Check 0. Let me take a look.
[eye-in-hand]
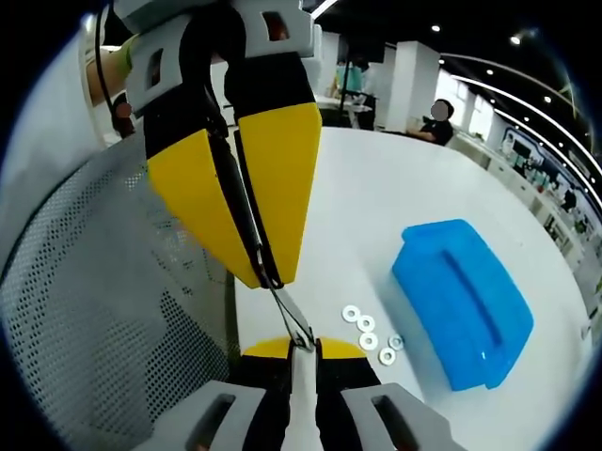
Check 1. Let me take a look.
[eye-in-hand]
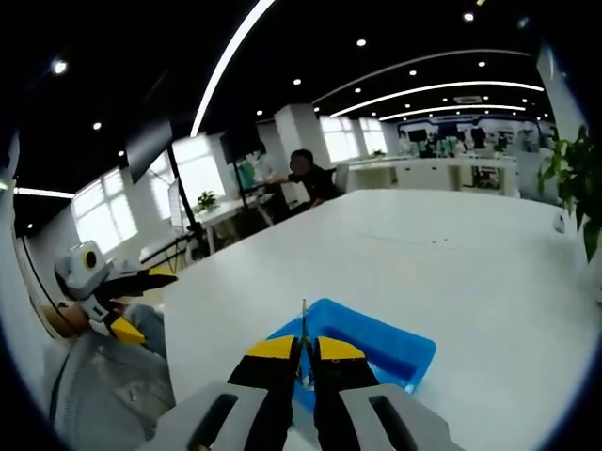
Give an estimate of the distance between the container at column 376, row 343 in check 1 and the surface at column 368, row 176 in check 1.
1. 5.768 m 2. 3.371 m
2.
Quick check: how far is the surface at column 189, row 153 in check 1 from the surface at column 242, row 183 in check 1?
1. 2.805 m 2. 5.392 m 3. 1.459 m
1.
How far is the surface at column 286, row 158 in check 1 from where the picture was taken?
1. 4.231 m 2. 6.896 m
1.
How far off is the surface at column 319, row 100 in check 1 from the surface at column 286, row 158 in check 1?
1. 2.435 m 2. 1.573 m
2.
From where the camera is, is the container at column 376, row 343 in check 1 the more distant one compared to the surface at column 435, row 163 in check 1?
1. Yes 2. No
2.
